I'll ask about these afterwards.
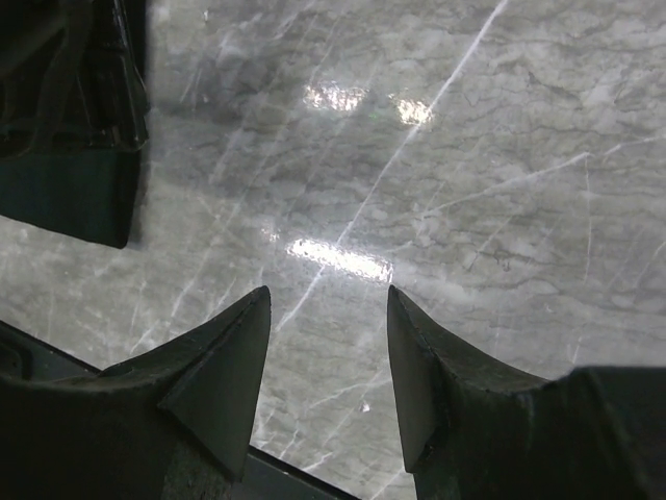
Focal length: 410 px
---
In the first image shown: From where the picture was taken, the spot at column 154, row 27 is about 29.8 cm away.
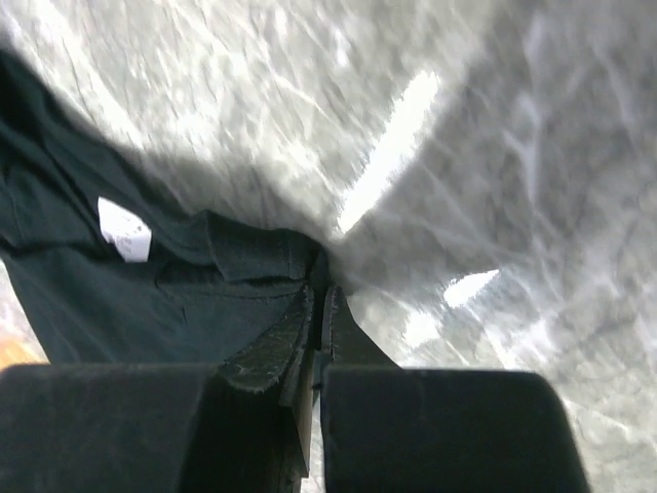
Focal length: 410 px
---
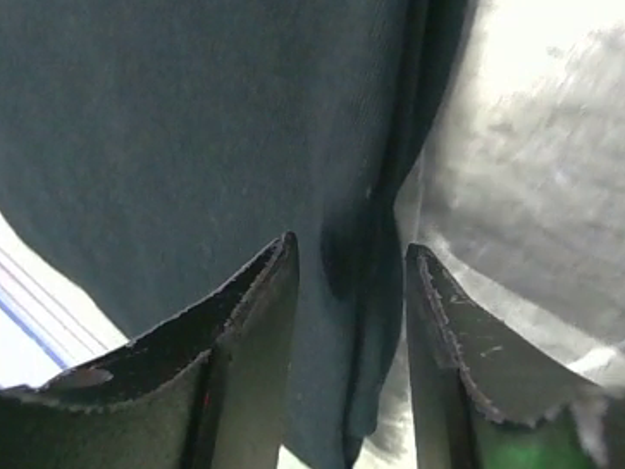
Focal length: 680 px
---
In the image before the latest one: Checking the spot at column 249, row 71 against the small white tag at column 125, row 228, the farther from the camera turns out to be the small white tag at column 125, row 228.
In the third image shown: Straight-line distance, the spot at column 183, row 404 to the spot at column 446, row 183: 9.5 cm.
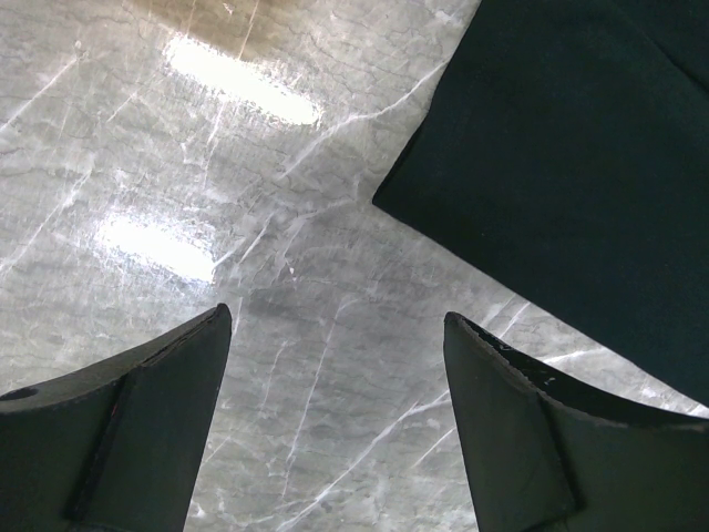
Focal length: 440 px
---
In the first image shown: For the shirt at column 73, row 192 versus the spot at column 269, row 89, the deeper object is the shirt at column 73, row 192.
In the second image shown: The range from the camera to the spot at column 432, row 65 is 9.5 cm.
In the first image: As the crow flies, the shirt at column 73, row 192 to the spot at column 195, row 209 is 11.0 cm.
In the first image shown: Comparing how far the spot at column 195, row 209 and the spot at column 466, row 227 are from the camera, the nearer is the spot at column 466, row 227.
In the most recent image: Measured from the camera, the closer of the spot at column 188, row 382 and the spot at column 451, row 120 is the spot at column 188, row 382.
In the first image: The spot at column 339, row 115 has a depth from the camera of 25.8 cm.
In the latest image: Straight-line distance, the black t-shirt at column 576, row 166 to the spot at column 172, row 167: 19.3 cm.
